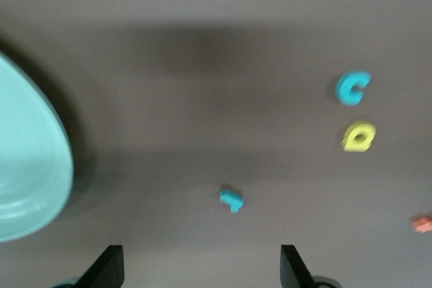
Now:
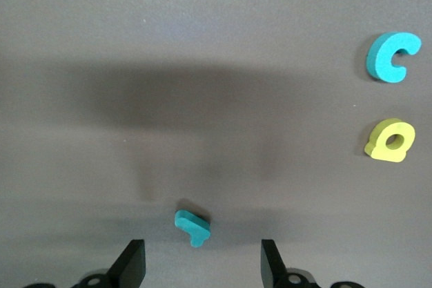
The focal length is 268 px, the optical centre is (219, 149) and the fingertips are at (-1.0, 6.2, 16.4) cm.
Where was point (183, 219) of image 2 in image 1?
[225, 196]
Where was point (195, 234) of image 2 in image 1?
[233, 204]
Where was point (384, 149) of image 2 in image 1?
[353, 144]
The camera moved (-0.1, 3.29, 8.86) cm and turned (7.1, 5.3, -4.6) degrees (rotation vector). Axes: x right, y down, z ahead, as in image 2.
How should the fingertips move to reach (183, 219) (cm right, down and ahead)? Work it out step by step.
Match in image 1: (225, 196)
Lens distortion: small
Without the rotation = (225, 196) rotated by (-7.1, -5.3, 4.6) degrees = (195, 231)
Disparity in x = 195 - 183 = 12 px
Pixels from centre = 195 - 219 = -24 px
Depth = (focal length * move right - pixels from centre * move ahead) / disparity = (268 * (-0.1) - (-24) * 8.86) / 12 = (-26.8 - (-212.64)) / 12 = 185.84 / 12 = 15.5 cm
Right of the camera = (x - centre x) * depth / focal length = (183 - 219) * 15.5 / 268 = -2.1 cm
Down from the camera = (y - centre y) * depth / focal length = (219 - 149) * 15.5 / 268 = 4.0 cm
From the fingertips = (right, down, depth) - fingertips = (-2.1, 4.0, 15.5) - (-1.0, 6.2, 16.4) = (-1.1, -2.2, -0.9) cm
If I closed now, would that point be between the fingertips? no
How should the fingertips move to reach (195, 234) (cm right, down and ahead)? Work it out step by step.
Match in image 1: (233, 204)
Lens distortion: small
Without the rotation = (233, 204) rotated by (-7.1, -5.3, 4.6) degrees = (202, 240)
Disparity in x = 202 - 195 = 7 px, too small to triangulate
Estimated depth: about 16.8 cm
Right of the camera = (x - centre x) * depth / focal length = (195 - 219) * 16.8 / 268 = -1.5 cm
Down from the camera = (y - centre y) * depth / focal length = (234 - 149) * 16.8 / 268 = 5.3 cm
From the fingertips = (right, down, depth) - fingertips = (-1.5, 5.3, 16.8) - (-1.0, 6.2, 16.4) = (-0.5, -0.9, 0.4) cm
If I closed now, would that point be between the fingertips? yes
